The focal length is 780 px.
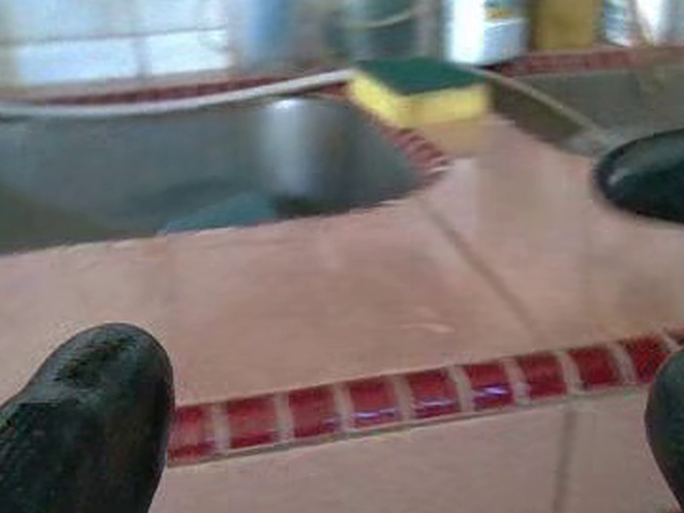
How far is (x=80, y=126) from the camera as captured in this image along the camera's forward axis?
660mm

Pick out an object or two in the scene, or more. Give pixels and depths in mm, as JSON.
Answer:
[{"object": "sponge", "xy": [417, 92], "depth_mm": 534}]

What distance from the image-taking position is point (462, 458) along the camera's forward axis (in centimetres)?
25.3

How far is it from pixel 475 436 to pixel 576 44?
0.634 m

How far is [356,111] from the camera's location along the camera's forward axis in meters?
0.611

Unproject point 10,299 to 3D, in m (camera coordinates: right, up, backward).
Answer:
(-0.140, -0.018, -0.321)

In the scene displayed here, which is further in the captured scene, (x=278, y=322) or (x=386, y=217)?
(x=386, y=217)

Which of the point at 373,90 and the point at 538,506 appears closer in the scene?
the point at 538,506

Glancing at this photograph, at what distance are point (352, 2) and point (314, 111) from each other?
0.095m

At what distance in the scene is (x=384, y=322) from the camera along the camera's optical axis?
0.289m

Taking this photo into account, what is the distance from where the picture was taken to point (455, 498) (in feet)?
0.849

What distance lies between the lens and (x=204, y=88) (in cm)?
69.2

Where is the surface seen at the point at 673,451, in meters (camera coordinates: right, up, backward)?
(0.042, -0.024, -0.093)

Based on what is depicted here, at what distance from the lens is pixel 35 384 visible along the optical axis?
3.20 inches

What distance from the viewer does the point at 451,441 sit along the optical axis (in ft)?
0.818

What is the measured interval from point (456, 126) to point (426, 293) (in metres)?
0.247

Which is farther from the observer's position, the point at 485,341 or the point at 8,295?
the point at 8,295

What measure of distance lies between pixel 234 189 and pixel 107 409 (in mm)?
637
